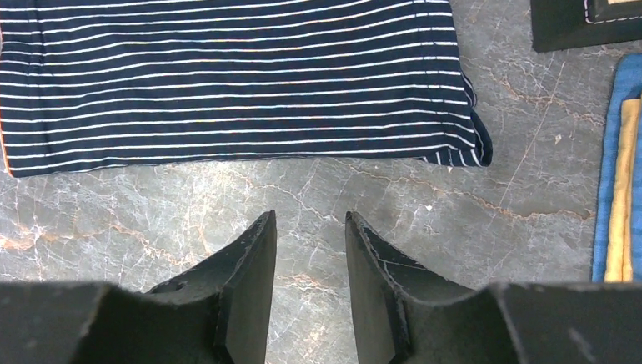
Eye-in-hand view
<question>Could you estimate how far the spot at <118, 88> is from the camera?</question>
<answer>8.0 inches</answer>
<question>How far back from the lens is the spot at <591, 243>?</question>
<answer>7.7 inches</answer>
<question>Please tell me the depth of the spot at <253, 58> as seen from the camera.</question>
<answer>7.8 inches</answer>
